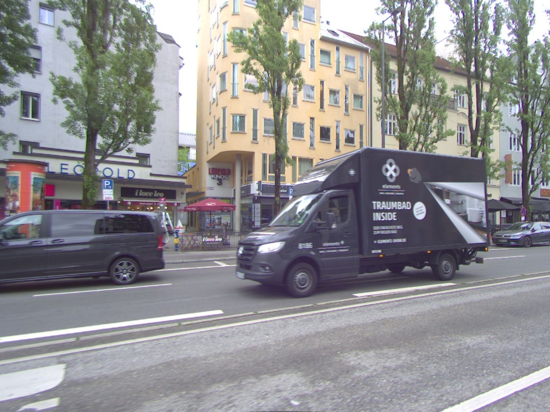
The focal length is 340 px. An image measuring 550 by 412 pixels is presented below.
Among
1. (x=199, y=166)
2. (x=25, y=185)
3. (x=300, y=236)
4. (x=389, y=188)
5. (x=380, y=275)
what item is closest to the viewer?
(x=300, y=236)

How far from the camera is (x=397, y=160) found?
796 centimetres

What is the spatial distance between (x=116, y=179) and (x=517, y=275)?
22.8 meters

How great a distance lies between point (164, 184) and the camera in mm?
26540

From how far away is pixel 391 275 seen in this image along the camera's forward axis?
9.06 m

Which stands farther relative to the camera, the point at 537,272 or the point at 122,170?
the point at 122,170

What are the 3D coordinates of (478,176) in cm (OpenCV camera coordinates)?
(569, -79, 929)

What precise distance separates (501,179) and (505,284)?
36036 mm

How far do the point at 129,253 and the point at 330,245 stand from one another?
5311 mm

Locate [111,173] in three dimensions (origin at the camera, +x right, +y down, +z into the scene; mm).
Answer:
(-11540, -2239, 24417)

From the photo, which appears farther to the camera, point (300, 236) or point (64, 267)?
point (64, 267)

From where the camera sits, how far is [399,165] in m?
8.04

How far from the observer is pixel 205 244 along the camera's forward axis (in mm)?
18128

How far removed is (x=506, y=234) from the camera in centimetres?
1985

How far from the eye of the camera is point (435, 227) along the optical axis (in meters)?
8.47

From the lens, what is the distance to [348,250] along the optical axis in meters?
7.42

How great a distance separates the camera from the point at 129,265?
8.80 metres

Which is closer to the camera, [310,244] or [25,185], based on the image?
[310,244]

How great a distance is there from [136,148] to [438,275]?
2552 centimetres

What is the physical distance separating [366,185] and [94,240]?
265 inches

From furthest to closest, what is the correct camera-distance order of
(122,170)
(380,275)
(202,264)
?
(122,170)
(202,264)
(380,275)

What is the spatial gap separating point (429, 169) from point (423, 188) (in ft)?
1.75

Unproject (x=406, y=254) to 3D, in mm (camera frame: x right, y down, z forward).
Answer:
(3455, 1236, 8766)
